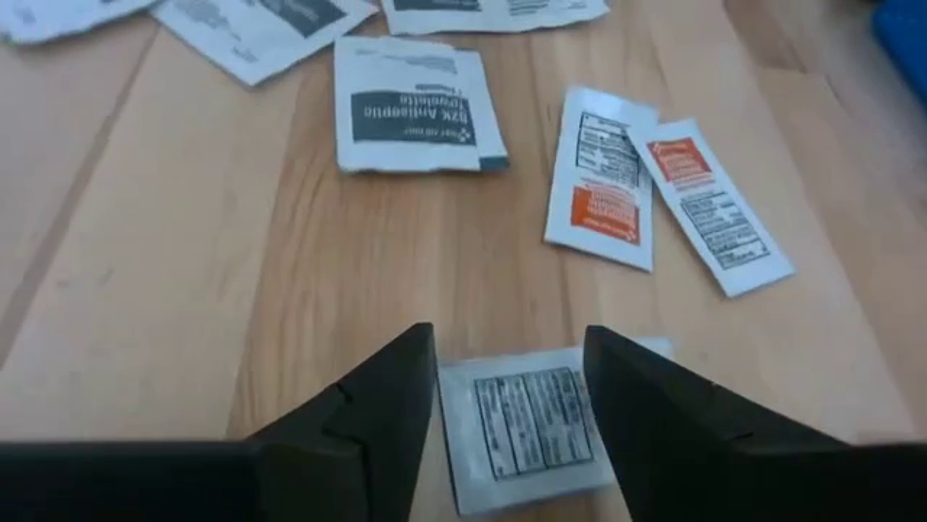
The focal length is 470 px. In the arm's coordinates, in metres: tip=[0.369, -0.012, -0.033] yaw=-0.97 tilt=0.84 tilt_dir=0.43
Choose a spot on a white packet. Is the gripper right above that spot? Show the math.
White packet: at (535, 421)
Spot straight below the gripper: (507, 344)
Error right in the image ≈ 0.005 m
Error up in the image ≈ -0.017 m
Image right, in the arm's axes = (cos(yaw), sin(yaw)) = (cos(-0.97), sin(-0.97)) = (0.565, -0.825)
Image up, in the arm's axes = (-sin(yaw), cos(yaw)) = (0.825, 0.565)
Move = error right × image right + error up × image up = 0.005 × (0.565, -0.825) + (-0.017) × (0.825, 0.565) = (-0.011, -0.014) m
Goal = tip + move = (0.369, -0.012) + (-0.011, -0.014) = (0.358, -0.026) m
Length of the move = √((-0.011)² + (-0.014)²) = 0.018 m
Lined up (within 0.02 m)? 0.018 < 0.02, so yes
